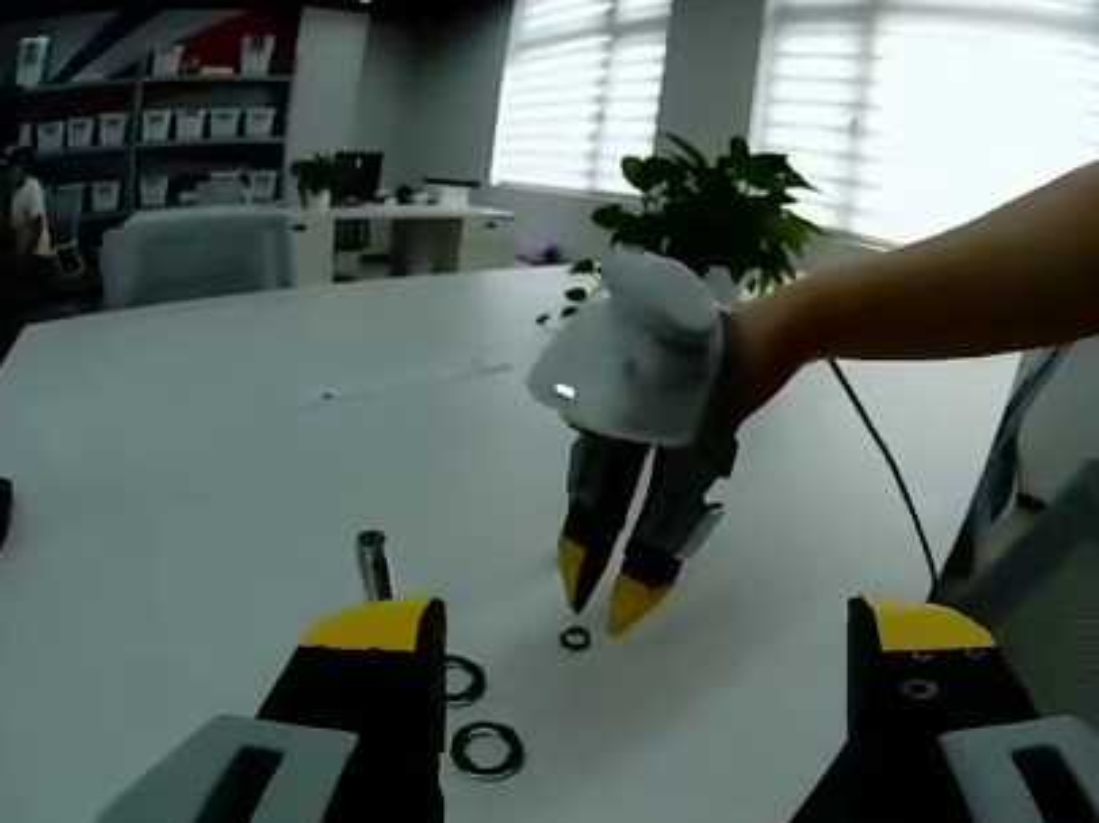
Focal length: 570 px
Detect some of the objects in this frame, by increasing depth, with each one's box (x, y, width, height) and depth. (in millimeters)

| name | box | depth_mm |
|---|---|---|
| green potted plant | [558, 135, 259, 184] | 1004 |
| green potted plant | [290, 154, 46, 54] | 2759 |
| black computer monitor | [333, 152, 49, 54] | 3129 |
| white desk | [292, 203, 225, 81] | 3131 |

